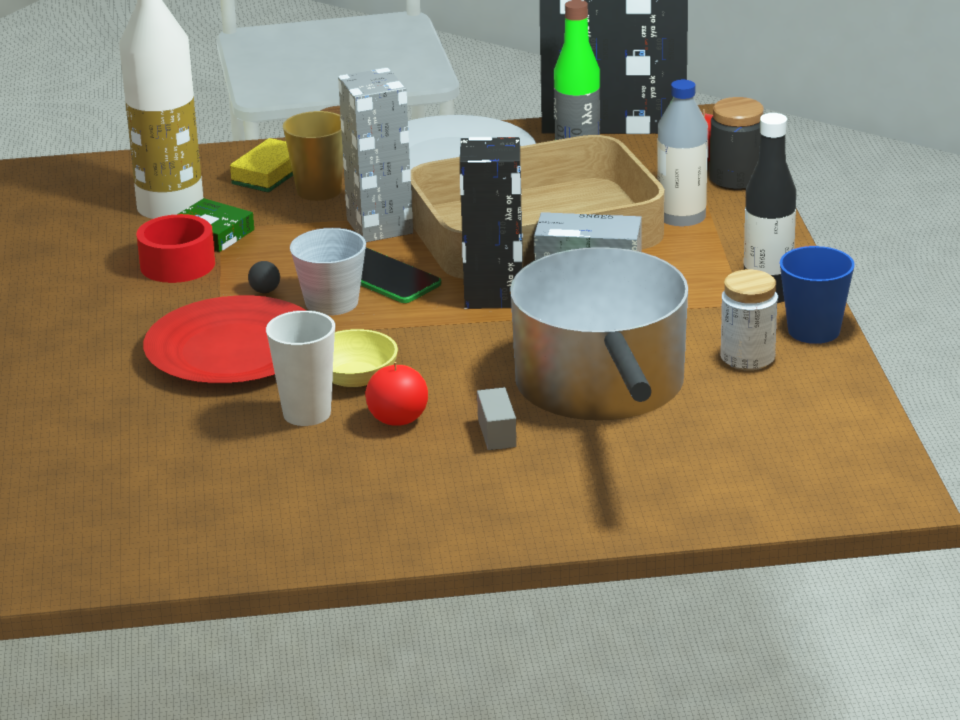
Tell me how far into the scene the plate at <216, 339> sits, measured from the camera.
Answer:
I'd say 9.5 ft.
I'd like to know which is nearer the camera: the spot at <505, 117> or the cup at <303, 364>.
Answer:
The cup at <303, 364> is closer.
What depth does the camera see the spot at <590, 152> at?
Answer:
It's 10.6 ft away.
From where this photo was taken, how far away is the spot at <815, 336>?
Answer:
It's roughly 9.4 ft from the lens.
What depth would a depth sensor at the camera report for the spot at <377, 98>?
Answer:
Close to 9.9 ft.
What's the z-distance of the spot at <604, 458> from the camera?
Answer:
I'd estimate 8.7 ft.
